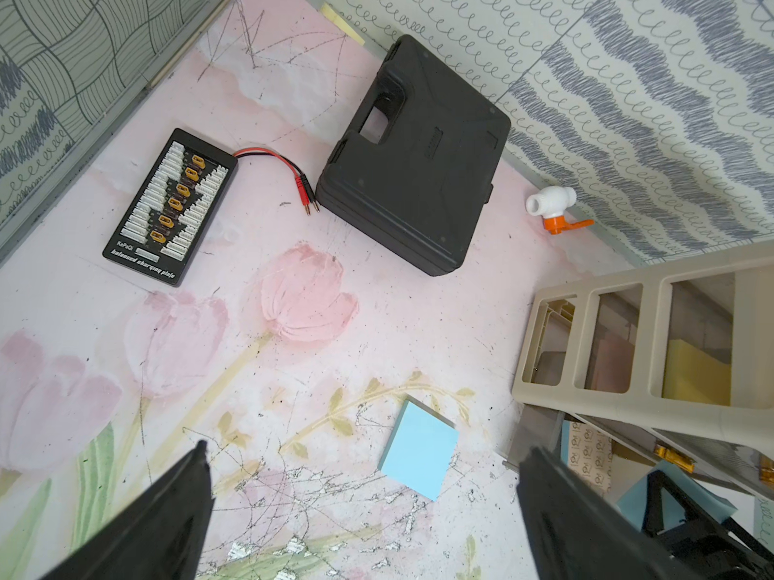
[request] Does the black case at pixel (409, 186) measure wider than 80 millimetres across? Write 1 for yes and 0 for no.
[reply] 1
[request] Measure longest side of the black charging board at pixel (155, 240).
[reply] About 14.2 centimetres, I think.
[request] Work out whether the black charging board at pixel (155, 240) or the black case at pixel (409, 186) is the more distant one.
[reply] I'd go with the black case.
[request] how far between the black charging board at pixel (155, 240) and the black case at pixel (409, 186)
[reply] Approximately 26.5 centimetres.
